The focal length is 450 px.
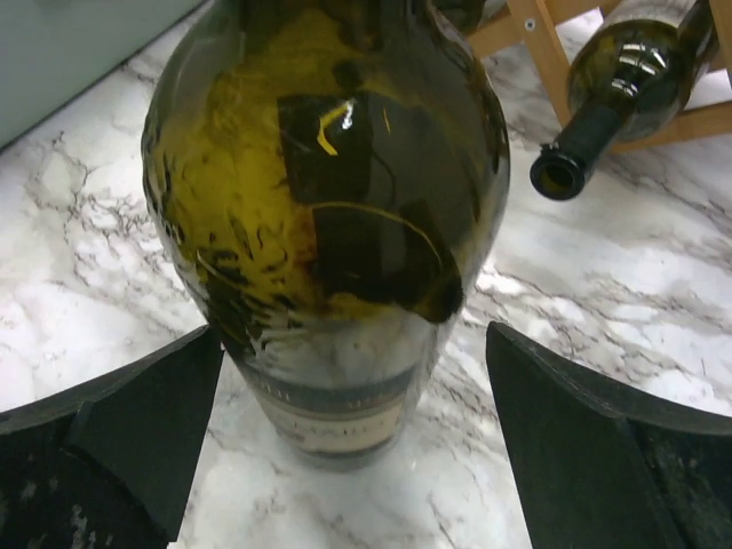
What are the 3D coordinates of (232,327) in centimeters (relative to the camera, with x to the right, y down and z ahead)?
(-2.9, 1.0, 9.4)

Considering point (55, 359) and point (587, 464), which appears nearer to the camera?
point (587, 464)

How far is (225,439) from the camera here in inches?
9.39

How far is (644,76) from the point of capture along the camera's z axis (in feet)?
0.844

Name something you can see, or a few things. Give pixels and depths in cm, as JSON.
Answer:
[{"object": "bottle", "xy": [326, 206], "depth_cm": 7.1}]

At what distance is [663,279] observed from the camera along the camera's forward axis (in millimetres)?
304

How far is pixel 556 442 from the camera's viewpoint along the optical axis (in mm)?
92

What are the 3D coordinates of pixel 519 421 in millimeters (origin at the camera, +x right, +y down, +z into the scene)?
(39, 37, 115)

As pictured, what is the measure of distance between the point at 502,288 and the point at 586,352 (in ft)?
0.208

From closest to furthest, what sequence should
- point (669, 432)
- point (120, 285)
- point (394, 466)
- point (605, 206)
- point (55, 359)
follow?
1. point (669, 432)
2. point (394, 466)
3. point (55, 359)
4. point (120, 285)
5. point (605, 206)

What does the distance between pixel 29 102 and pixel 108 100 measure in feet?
0.184

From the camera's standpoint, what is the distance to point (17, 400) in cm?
24.4

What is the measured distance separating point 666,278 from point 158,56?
1.495 feet

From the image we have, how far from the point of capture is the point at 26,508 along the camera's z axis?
67mm

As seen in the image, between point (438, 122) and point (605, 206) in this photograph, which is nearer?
point (438, 122)

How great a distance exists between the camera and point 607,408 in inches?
3.04

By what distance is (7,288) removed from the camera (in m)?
0.278

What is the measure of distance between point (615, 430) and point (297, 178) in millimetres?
63
